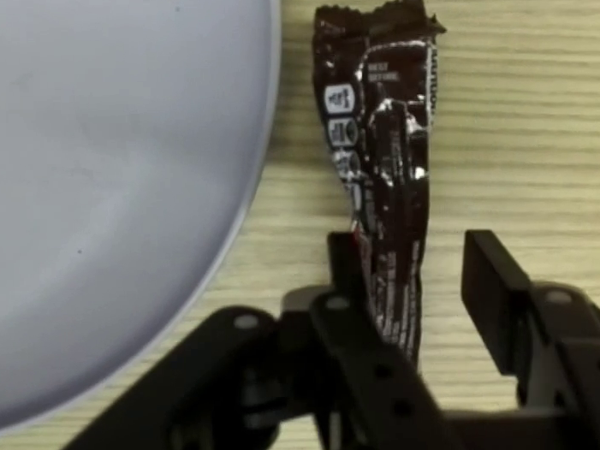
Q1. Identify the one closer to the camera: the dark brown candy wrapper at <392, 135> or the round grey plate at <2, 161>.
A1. dark brown candy wrapper

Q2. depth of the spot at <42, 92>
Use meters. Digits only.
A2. 0.177

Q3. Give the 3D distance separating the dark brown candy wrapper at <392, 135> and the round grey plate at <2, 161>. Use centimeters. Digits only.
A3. 11.4

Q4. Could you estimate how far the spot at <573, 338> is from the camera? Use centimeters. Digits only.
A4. 10.9

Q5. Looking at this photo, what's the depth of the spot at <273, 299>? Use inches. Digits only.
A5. 7.9

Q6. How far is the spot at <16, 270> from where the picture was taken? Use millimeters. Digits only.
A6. 195

